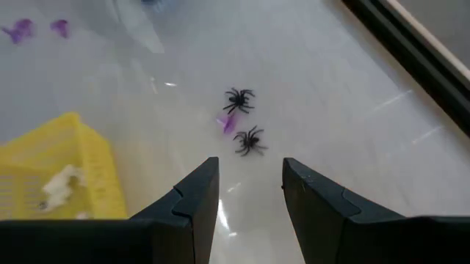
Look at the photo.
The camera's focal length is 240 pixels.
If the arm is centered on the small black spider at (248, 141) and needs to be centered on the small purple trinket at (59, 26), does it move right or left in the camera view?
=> left
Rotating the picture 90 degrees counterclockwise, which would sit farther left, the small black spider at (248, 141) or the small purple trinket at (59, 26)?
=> the small purple trinket
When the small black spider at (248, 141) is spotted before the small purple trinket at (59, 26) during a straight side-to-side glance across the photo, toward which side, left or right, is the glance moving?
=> left
